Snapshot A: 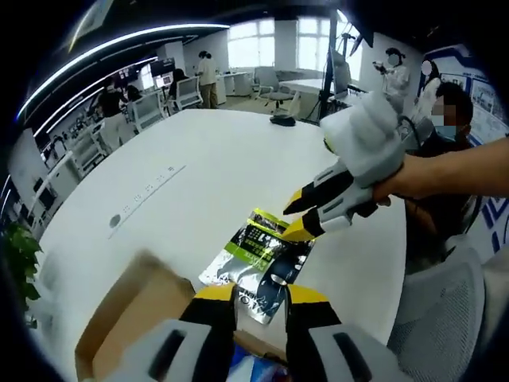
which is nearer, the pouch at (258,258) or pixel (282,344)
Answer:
Pixel (282,344)
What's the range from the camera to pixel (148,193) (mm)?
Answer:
353 millimetres
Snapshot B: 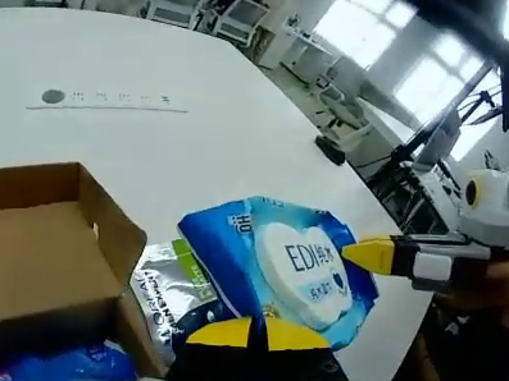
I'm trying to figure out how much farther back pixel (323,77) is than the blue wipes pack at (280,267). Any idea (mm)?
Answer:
3952 millimetres
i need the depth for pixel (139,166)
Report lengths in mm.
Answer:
330 millimetres
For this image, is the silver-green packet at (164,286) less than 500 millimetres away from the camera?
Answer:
Yes
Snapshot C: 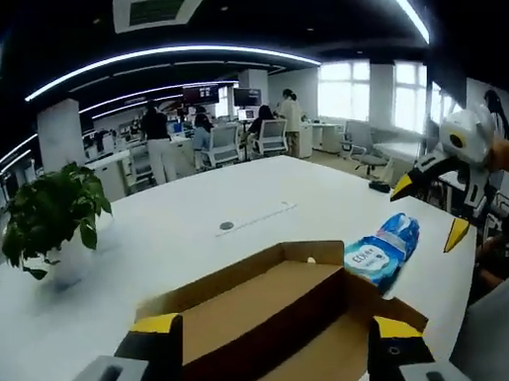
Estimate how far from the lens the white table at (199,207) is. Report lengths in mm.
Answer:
699 millimetres
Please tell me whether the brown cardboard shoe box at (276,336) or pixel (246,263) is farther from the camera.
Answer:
Pixel (246,263)
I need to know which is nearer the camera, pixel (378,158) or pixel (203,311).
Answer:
Pixel (203,311)
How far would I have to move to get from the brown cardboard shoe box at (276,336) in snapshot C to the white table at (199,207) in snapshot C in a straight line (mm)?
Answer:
546 millimetres
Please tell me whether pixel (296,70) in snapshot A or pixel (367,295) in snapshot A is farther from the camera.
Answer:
Pixel (296,70) in snapshot A
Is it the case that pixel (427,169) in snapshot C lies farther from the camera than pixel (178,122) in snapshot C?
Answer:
No
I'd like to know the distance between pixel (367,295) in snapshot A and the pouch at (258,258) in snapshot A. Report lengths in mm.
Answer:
185 millimetres
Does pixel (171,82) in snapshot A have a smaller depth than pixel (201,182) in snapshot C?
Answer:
No
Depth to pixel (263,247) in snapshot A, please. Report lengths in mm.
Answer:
258 millimetres
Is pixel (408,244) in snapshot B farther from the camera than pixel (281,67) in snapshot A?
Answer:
No
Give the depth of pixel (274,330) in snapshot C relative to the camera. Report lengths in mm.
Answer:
209 millimetres
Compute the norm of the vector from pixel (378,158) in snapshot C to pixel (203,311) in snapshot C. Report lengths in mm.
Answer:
3007 millimetres
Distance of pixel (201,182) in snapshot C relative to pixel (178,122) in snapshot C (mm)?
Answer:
4816 millimetres
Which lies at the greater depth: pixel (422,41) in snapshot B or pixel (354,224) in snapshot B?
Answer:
Pixel (422,41) in snapshot B
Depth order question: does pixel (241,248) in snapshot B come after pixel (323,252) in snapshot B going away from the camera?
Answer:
No
